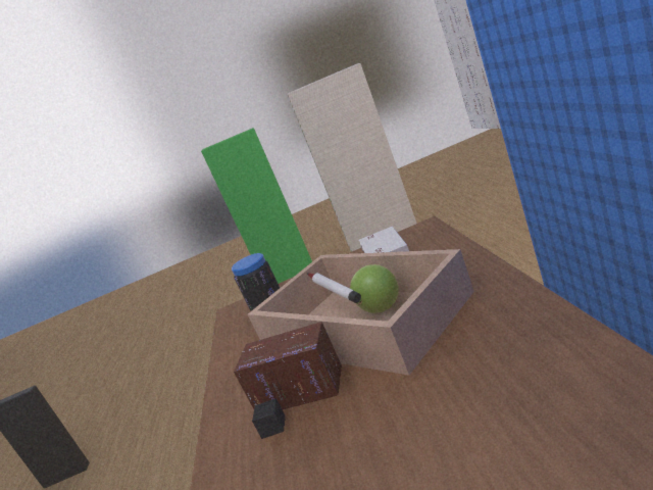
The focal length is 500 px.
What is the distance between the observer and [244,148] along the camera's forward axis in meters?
2.146

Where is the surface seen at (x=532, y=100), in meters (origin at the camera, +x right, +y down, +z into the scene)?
(0.388, -0.272, 0.950)

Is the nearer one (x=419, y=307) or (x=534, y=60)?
(x=419, y=307)

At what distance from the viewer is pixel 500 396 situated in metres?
0.556

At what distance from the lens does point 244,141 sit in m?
2.137

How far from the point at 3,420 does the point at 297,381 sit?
2283 millimetres

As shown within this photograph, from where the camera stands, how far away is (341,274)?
3.077 feet

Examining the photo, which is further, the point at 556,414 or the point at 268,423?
the point at 268,423

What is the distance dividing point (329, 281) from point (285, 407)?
22.5 centimetres

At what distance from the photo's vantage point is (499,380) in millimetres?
580

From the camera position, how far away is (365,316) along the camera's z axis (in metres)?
0.831

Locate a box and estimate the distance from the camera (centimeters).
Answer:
(290,368), 66.1 centimeters

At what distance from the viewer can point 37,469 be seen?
95.00 inches

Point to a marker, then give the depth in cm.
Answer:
(336,287), 81.4 cm

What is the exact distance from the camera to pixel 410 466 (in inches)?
20.30

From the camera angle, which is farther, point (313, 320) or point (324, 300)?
point (324, 300)

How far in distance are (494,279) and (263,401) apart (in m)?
0.397

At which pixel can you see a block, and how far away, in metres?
(268, 419), 0.638 metres

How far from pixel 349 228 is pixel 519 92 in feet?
5.158

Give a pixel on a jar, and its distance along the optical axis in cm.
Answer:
[254, 279], 98.5 cm

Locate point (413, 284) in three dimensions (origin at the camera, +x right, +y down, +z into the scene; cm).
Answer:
(14.5, 6.5, 83.4)
